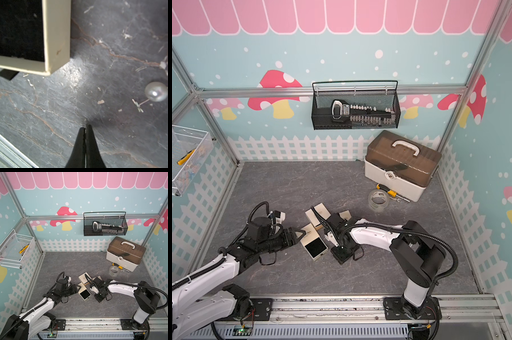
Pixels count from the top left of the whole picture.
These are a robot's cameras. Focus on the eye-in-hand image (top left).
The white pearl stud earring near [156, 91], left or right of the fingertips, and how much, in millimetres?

50 millimetres to the right

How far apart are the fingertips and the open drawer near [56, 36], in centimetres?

approx. 8.7 centimetres

